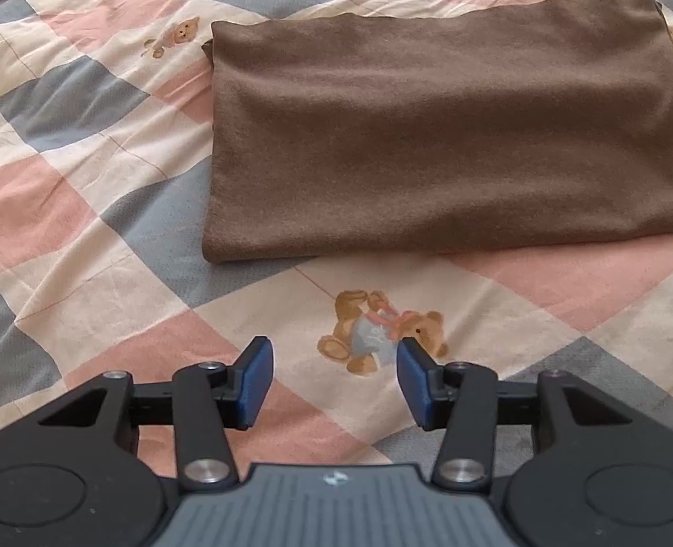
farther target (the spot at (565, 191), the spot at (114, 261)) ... spot at (114, 261)
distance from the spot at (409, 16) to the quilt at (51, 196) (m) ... 0.370
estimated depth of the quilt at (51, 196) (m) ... 0.338
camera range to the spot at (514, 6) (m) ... 0.314
